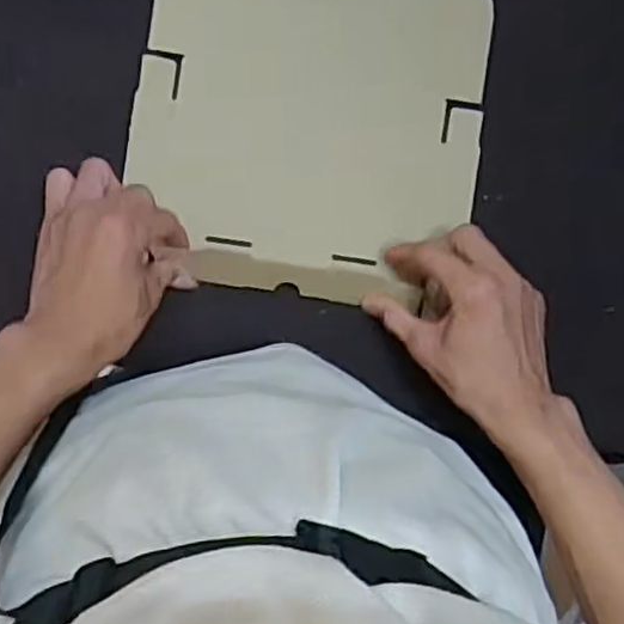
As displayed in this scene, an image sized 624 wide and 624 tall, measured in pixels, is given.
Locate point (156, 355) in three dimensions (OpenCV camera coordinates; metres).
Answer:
(-0.119, 0.033, 0.581)

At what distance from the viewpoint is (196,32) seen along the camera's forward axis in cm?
56.0

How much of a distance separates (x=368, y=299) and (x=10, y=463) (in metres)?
0.277

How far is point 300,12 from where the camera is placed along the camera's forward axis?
572mm

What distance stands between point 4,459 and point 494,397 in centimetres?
29.1

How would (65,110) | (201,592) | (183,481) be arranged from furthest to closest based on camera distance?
(65,110), (183,481), (201,592)

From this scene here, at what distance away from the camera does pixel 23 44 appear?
544 millimetres

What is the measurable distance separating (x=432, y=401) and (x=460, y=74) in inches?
9.67

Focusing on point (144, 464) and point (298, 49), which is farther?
point (298, 49)

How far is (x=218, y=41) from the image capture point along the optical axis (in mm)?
565

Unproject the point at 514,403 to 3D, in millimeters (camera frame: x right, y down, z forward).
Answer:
(125, 56, 485)

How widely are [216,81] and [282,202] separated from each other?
0.103 m

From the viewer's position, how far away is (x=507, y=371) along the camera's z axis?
49.7 centimetres

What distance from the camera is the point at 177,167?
0.559 m

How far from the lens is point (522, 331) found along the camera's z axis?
0.508m

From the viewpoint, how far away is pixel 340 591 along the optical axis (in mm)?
263

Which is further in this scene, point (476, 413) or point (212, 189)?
point (212, 189)

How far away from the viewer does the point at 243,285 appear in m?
0.560

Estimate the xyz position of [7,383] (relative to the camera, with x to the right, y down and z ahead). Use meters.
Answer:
(-0.167, 0.039, 0.416)

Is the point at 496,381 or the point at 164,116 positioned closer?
the point at 496,381

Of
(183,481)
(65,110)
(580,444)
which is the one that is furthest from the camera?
(65,110)

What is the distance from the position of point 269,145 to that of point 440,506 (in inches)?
12.31

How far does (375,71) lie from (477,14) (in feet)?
0.279
